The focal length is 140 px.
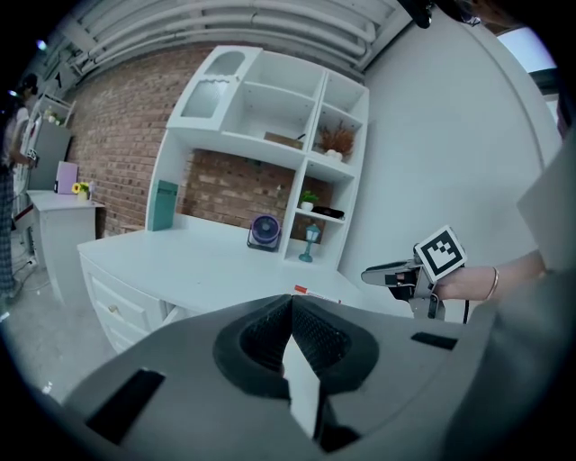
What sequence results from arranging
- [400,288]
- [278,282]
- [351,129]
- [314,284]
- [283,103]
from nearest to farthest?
[400,288], [278,282], [314,284], [283,103], [351,129]

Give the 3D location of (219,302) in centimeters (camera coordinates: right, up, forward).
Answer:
(-15.3, -16.3, 25.6)

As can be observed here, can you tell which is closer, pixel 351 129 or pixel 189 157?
pixel 351 129

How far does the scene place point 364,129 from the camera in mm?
600

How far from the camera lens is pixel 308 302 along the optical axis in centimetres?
8.9

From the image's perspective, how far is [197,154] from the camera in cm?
73.5

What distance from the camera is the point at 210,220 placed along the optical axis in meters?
0.817

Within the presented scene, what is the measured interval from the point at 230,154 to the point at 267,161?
0.869 feet

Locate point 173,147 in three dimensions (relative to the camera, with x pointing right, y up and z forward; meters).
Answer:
(-0.604, 0.425, 0.514)

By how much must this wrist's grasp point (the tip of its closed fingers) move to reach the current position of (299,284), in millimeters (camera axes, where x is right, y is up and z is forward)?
(25, -135, 324)

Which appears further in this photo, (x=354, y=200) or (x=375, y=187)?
(x=375, y=187)

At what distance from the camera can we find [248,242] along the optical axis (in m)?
0.711

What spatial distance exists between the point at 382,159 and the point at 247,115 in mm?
882

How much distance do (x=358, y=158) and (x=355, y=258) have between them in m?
0.586

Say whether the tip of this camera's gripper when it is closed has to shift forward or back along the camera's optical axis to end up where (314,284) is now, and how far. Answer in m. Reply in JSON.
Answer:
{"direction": "forward", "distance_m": 0.358}

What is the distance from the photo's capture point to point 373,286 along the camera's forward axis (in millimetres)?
605

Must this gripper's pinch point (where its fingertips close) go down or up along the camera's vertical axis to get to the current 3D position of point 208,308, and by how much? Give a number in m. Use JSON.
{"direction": "down", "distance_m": 0.110}

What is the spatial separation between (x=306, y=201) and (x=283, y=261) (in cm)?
31.2

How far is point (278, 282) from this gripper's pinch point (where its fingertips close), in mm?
339

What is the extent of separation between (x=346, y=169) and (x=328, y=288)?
54.6cm

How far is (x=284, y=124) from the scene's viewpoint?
74.5 cm

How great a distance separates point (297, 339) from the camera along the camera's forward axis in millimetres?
86

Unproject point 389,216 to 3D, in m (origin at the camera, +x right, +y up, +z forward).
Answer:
(0.517, 0.063, 0.611)

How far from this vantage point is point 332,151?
647mm

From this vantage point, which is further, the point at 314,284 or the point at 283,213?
the point at 283,213

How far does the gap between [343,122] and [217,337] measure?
3.087ft

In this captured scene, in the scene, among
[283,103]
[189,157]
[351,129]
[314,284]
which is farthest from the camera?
[189,157]
